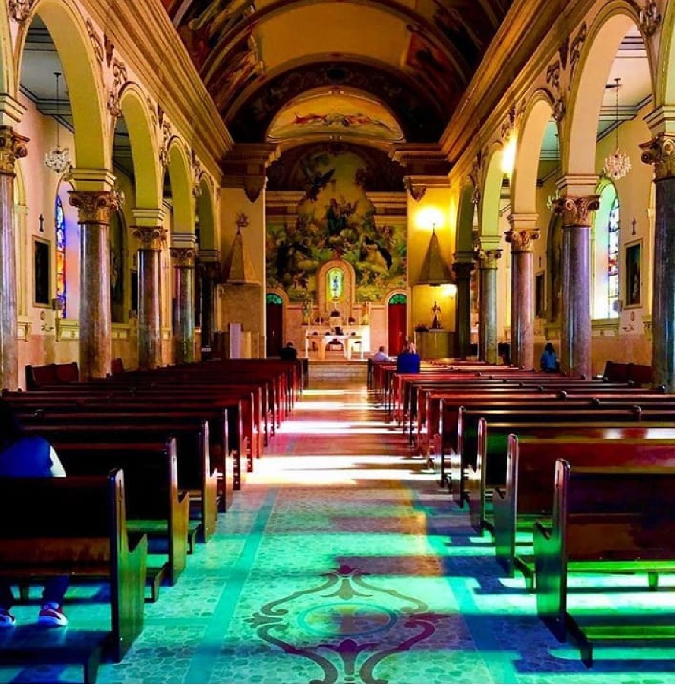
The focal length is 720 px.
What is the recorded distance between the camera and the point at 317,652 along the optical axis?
3.64m

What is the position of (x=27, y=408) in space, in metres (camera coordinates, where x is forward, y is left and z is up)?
(7.14, 3.08, -0.64)

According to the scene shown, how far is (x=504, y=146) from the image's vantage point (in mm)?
16719

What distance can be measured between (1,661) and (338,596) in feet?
6.22

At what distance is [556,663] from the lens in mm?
3512

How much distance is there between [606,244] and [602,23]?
12.0 meters

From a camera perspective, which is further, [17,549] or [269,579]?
[269,579]

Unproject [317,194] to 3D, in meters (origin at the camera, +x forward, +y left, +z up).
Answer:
(35.78, 1.00, 7.46)

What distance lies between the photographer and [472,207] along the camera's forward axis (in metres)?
23.4

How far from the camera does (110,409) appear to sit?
23.5 ft

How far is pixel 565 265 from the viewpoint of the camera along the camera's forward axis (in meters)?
12.4

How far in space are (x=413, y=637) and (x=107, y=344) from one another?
9.98m

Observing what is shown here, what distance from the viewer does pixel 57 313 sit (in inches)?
744

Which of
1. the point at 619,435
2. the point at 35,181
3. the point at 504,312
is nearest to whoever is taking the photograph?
the point at 619,435

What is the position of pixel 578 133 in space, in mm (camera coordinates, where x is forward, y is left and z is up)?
(11977, -4023, 3511)

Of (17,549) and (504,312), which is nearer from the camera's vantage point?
(17,549)

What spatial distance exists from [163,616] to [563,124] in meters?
10.9

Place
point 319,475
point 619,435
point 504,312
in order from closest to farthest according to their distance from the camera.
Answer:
point 619,435 → point 319,475 → point 504,312

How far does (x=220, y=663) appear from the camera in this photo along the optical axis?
3.53 meters

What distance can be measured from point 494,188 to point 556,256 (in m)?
6.26

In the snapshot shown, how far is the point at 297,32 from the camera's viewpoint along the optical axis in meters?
22.2

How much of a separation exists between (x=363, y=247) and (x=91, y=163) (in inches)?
966

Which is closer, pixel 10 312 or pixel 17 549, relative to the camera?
pixel 17 549
